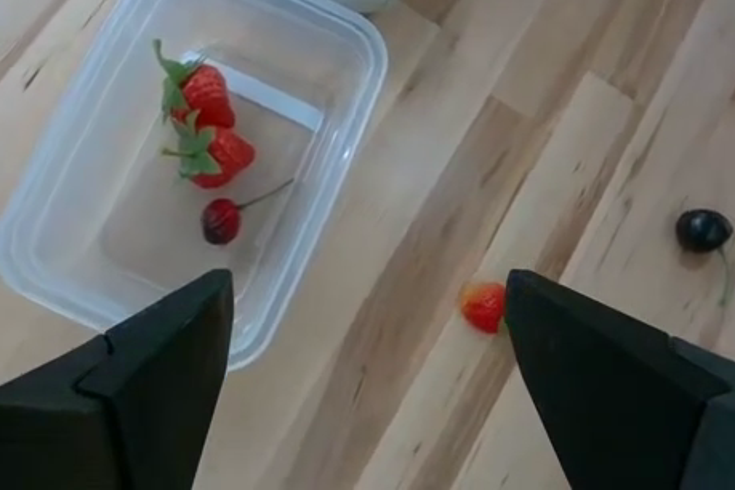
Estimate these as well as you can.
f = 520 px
Would the red strawberry at (x=481, y=295) appear on the left or right if this photo were shown unmirrored? right
If the wrist camera were remounted upside down, on which side of the gripper would the dark cherry at (x=705, y=228) show up in its photos, left or right? left
If the image were mirrored left-to-right, which side would the red strawberry at (x=481, y=295) be on relative to the dark cherry at (x=705, y=228), right or left? right
